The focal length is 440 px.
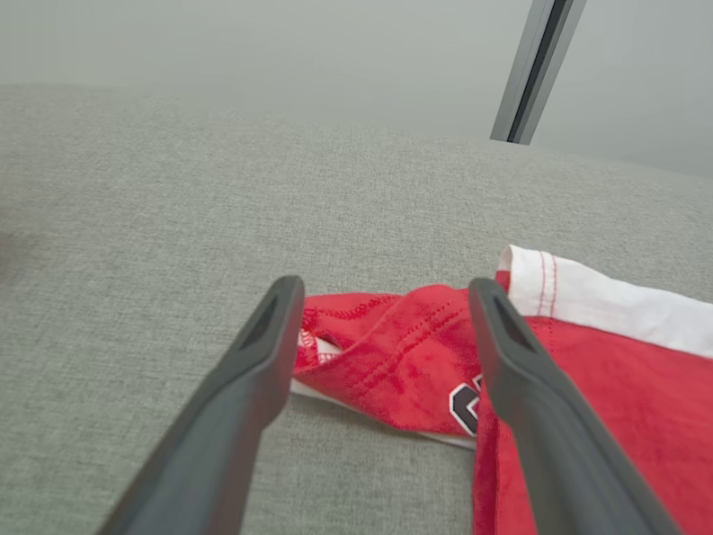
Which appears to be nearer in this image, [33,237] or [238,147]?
[33,237]

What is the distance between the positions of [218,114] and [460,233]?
22.9 centimetres

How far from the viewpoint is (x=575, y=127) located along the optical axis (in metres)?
0.676

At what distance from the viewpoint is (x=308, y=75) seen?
65.2 cm

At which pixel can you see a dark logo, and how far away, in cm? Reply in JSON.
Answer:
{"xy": [463, 409], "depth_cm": 15.0}

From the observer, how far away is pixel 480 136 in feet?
2.266

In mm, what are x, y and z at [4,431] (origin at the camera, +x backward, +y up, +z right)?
(-153, -54, -117)

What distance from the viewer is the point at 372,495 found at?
0.145 meters

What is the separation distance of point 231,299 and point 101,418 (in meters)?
0.065

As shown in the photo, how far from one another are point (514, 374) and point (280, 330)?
0.045m

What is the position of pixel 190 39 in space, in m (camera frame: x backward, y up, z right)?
(-0.636, 0.324, -0.234)

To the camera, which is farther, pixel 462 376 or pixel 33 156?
pixel 33 156

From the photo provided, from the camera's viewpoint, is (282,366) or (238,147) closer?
(282,366)

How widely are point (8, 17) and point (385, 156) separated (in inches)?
25.85

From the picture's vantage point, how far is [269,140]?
0.330 metres

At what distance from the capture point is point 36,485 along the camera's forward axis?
14.2 cm

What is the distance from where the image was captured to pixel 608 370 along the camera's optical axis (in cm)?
14.4

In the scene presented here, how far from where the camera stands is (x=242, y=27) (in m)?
0.619
